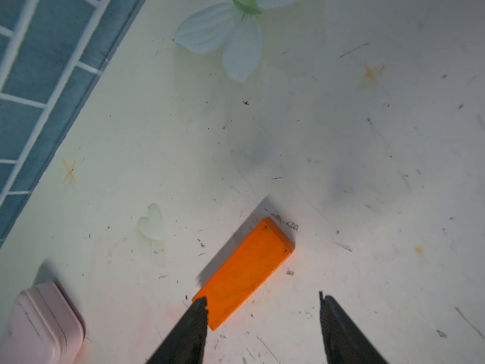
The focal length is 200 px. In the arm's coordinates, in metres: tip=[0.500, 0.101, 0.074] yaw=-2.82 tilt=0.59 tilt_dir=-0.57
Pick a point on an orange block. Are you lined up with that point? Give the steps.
Orange block: at (267, 247)
Spot straight below the gripper: (290, 264)
Offset right in the image ≈ -0.012 m
Offset up in the image ≈ 0.014 m
Image right, in the arm's axes = (cos(yaw), sin(yaw)) = (cos(-2.82), sin(-2.82)) = (-0.949, -0.316)
Image up, in the arm's axes = (-sin(yaw), cos(yaw)) = (0.316, -0.949)
Move = offset right × image right + offset up × image up = -0.012 × (-0.949, -0.316) + 0.014 × (0.316, -0.949) = (0.016, -0.009) m
New position = tip + move = (0.500, 0.101) + (0.016, -0.009) = (0.516, 0.092) m
Length of the move = √(0.016² + (-0.009)²) = 0.018 m
Lined up (within 0.02 m)? 0.018 < 0.02, so yes
